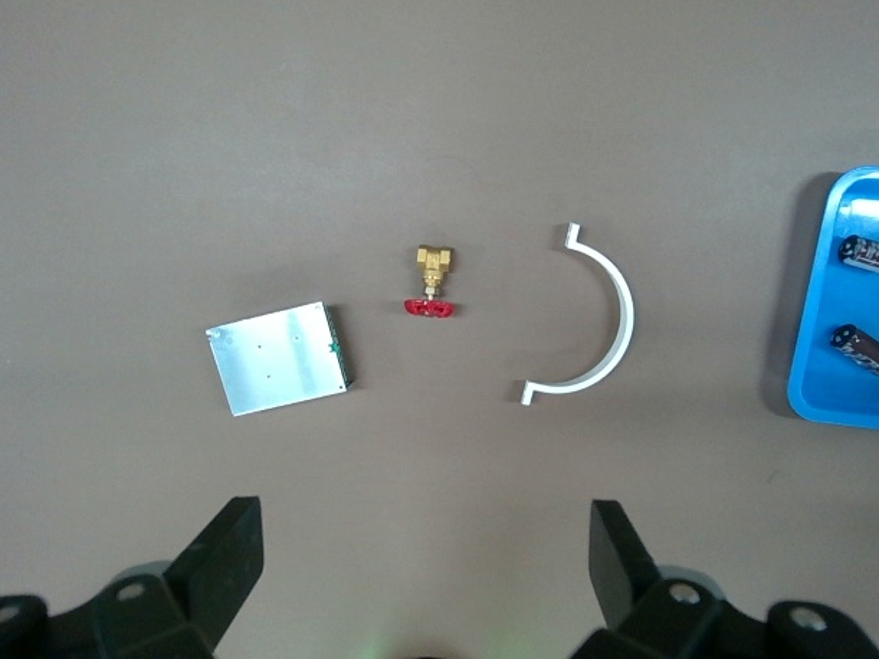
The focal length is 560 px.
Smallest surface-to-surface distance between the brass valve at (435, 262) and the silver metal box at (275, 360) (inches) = 4.0
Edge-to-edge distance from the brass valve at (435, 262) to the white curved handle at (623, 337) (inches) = 4.4
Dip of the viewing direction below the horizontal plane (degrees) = 79
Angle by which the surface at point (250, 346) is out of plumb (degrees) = 90
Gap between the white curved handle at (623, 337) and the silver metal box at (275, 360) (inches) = 7.2
